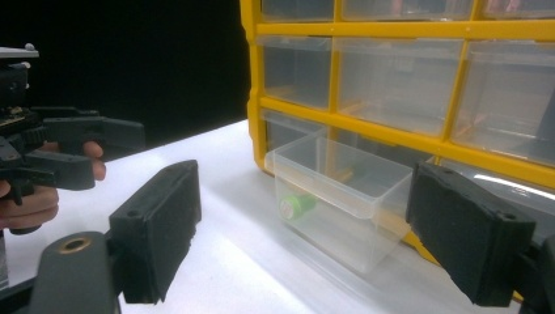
<question>distance from camera to point column 202, row 50? In inches, please. Round it. Format: JSON</question>
<answer>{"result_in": 23}</answer>
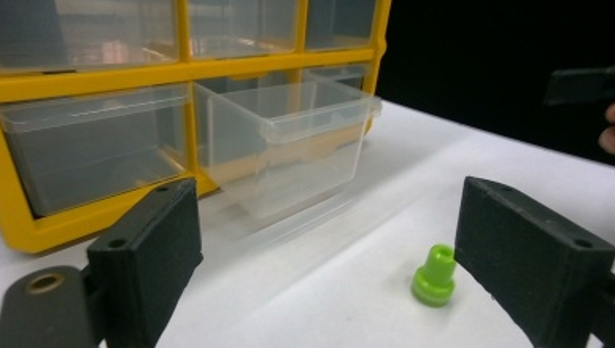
<question>distance from camera to point column 42, row 223? In inches, please. Round it. Format: JSON</question>
<answer>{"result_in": 9}</answer>
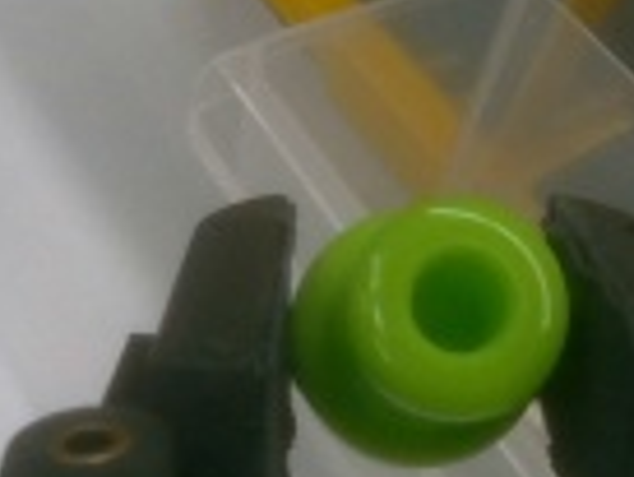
<question>distance from camera to point column 395, row 67? In inches, please. Round it. Format: JSON</question>
<answer>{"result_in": 8}</answer>
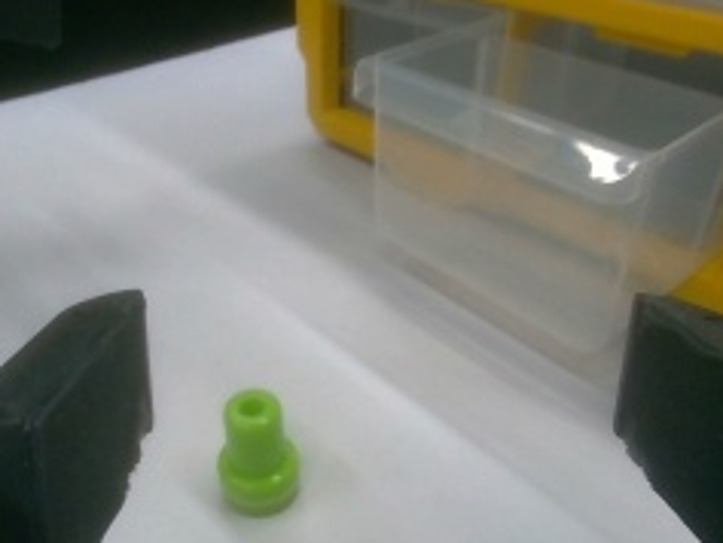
<question>distance from camera to point column 520, row 334? In inches, please. Round it. Format: JSON</question>
<answer>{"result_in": 11}</answer>
